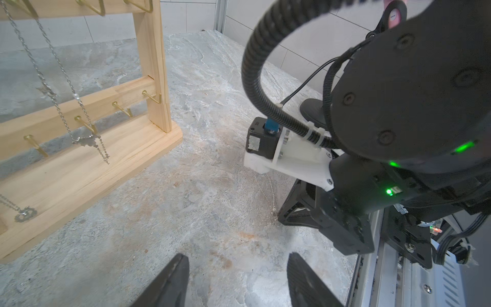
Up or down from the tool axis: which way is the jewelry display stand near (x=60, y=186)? To aim directly at the jewelry display stand near (x=60, y=186), the end effector must shift, in its own frame, down.
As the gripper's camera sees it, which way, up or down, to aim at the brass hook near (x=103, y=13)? Head up to aim at the brass hook near (x=103, y=13).
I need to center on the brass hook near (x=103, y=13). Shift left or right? That's left.
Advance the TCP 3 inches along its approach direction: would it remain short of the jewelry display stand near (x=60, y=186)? yes
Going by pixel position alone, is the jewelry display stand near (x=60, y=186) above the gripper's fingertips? Yes.
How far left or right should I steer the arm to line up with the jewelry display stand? 8.2 inches to the left, more or less.
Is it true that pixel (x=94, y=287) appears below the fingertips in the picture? Yes.
